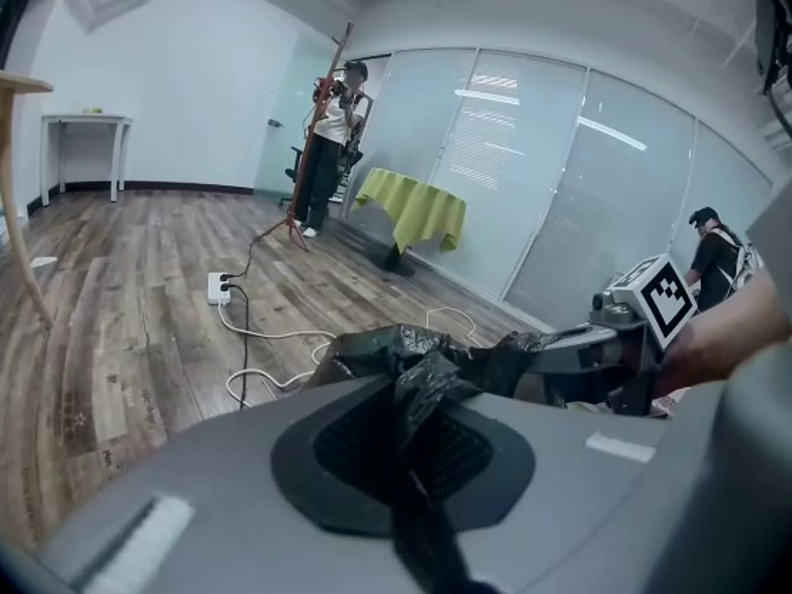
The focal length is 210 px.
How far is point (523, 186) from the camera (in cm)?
163.4
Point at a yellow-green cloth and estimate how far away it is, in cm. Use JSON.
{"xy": [415, 203], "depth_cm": 135.4}
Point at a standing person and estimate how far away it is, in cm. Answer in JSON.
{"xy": [330, 146], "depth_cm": 167.6}
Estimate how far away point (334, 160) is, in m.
1.748
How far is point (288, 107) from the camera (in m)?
2.304
